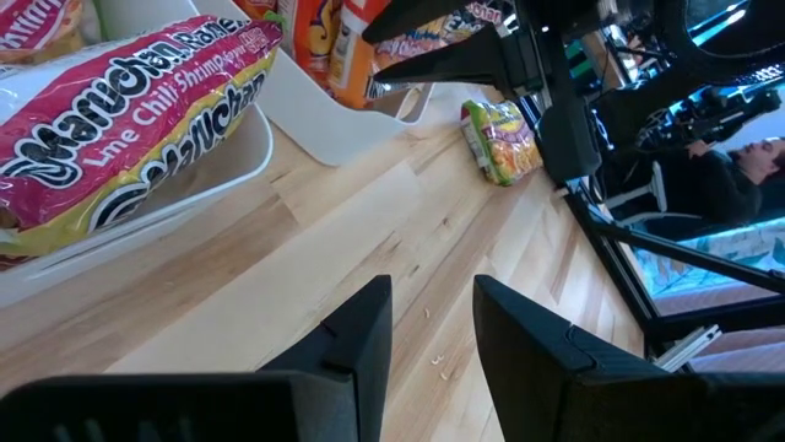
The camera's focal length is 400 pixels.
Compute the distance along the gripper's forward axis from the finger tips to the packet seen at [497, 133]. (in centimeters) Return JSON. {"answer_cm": 39.0}
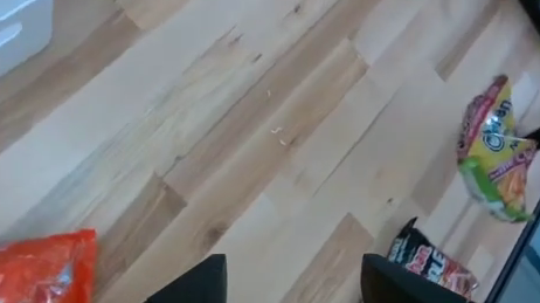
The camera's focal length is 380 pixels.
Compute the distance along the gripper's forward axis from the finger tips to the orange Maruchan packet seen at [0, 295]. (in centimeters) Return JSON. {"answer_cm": 11.8}
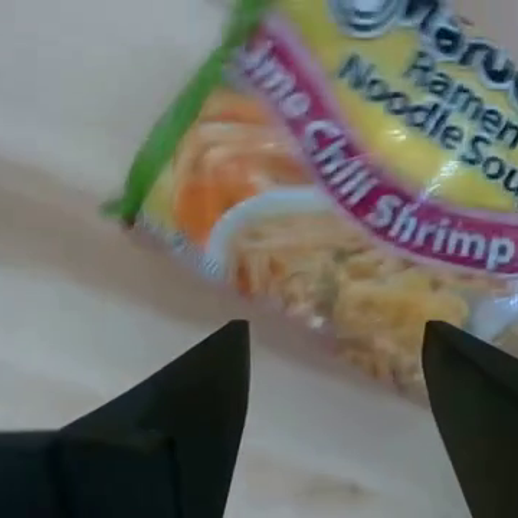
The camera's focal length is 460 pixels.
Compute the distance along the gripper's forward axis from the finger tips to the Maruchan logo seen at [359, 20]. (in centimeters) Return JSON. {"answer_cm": 4.5}
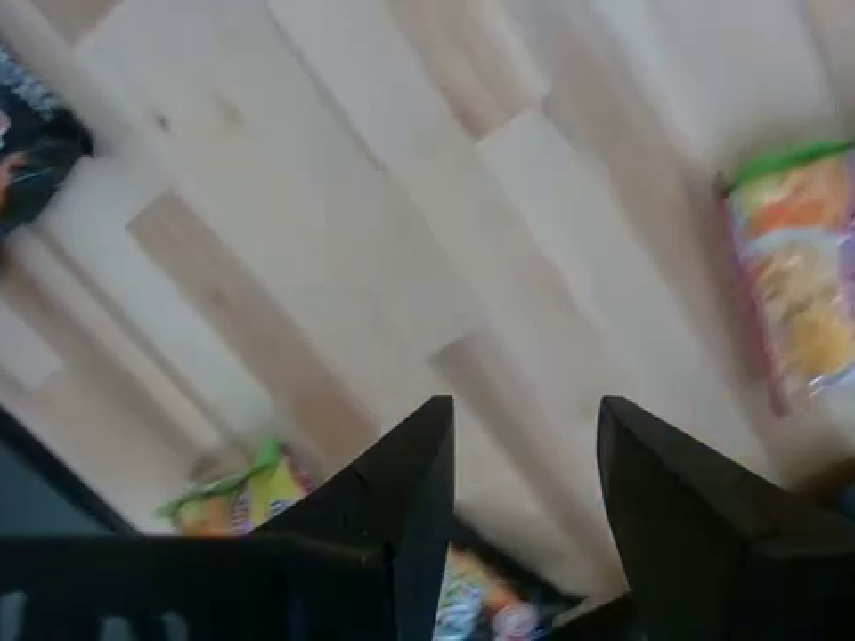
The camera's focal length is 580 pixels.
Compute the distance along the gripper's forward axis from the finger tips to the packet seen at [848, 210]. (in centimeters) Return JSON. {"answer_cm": 16.2}
